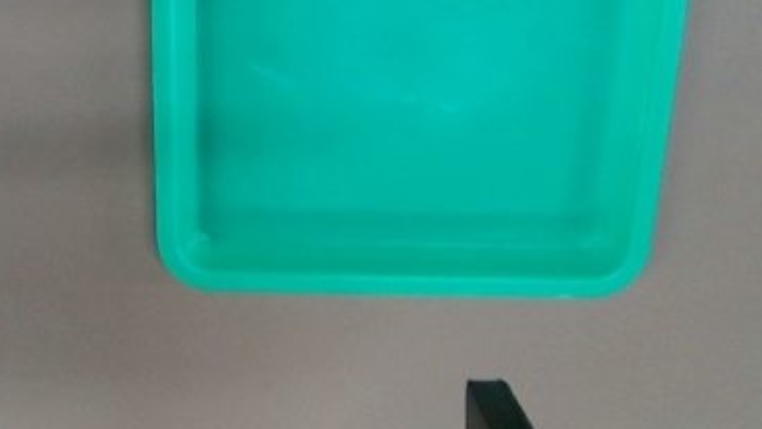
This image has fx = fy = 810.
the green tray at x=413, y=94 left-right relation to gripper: right
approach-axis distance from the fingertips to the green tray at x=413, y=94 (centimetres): 38.1
